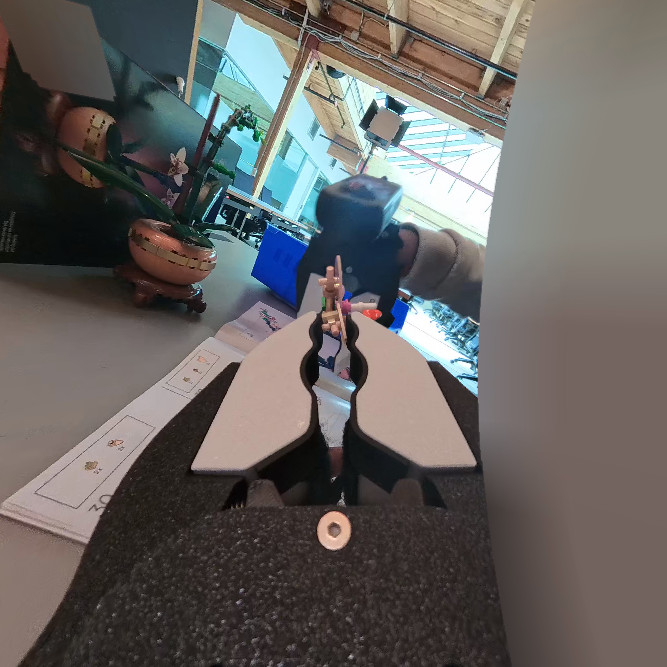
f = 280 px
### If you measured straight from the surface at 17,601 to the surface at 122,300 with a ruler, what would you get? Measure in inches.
Around 9 in, point to point.

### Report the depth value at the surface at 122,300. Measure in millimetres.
The surface at 122,300 sits about 272 mm away.

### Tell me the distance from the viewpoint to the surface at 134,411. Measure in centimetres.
Somewhere near 17 cm.

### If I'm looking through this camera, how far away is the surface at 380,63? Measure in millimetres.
I'd say 3727 mm.

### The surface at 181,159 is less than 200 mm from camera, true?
no

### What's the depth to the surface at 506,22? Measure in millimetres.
The depth is 2612 mm.

